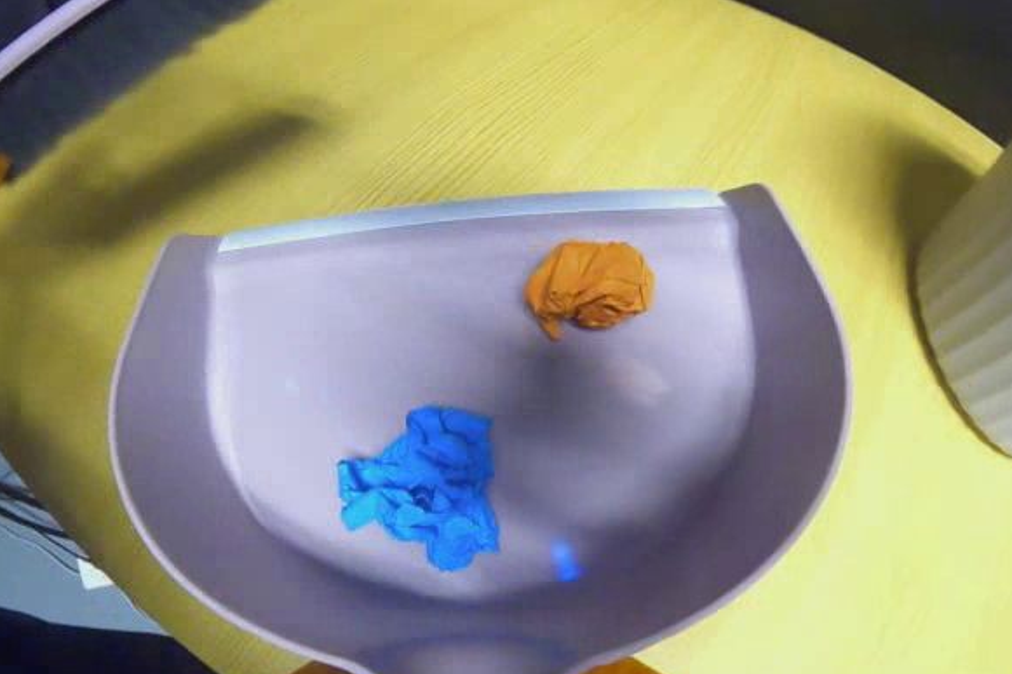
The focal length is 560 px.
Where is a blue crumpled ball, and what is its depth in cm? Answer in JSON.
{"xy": [424, 485], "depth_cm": 15.4}
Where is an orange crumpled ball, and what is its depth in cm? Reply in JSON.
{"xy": [589, 283], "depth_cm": 15.7}
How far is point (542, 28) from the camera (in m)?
0.26
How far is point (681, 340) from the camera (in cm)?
15.6
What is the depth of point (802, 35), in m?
0.28
